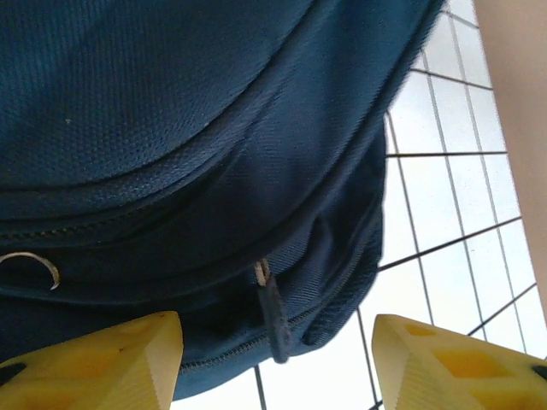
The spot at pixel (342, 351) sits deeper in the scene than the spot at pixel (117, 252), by 164mm.
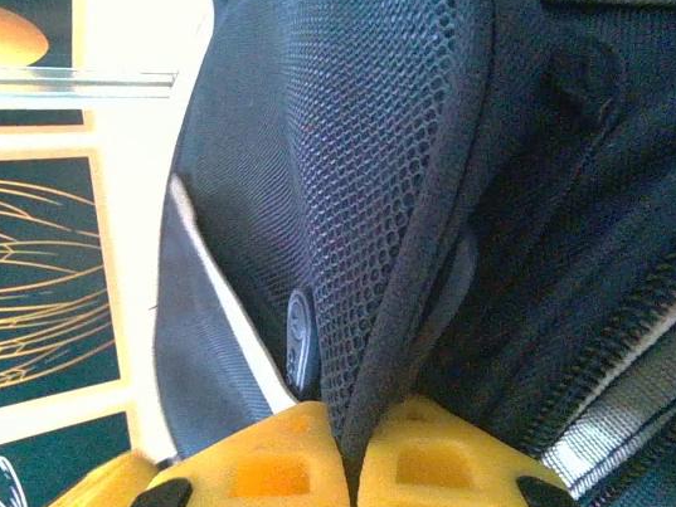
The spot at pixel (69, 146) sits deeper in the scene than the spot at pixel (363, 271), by 580mm.
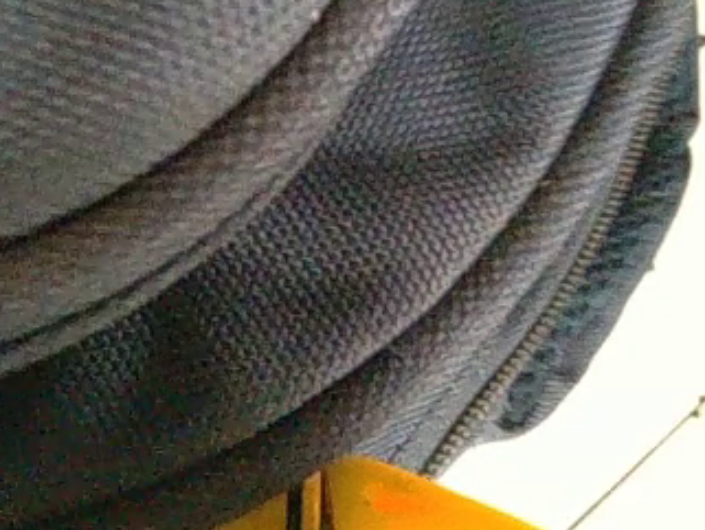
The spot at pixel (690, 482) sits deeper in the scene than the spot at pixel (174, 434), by 205mm.
